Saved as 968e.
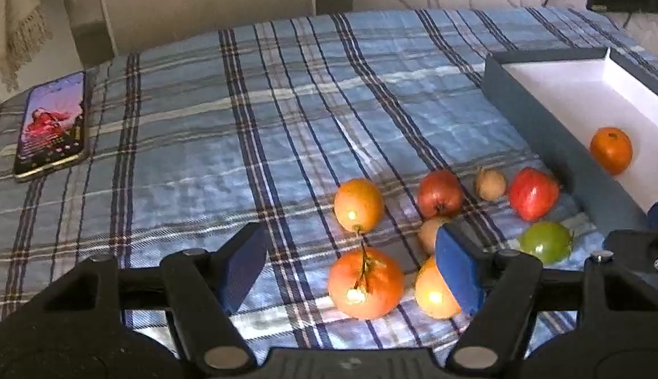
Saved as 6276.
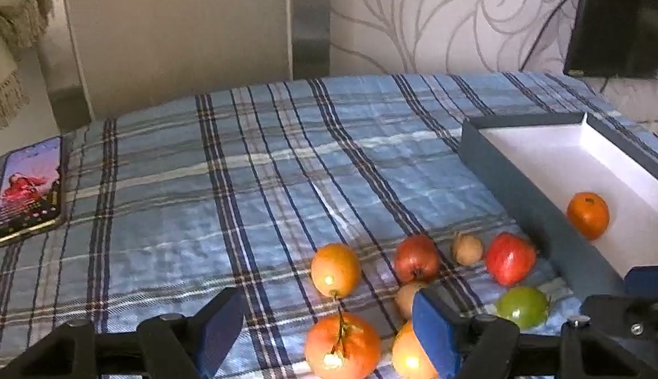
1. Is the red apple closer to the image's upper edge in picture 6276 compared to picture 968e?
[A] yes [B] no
[B] no
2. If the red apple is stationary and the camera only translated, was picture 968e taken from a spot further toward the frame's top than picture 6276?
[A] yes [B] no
[B] no
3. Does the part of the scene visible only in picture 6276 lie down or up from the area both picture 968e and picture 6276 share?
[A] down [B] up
[B] up
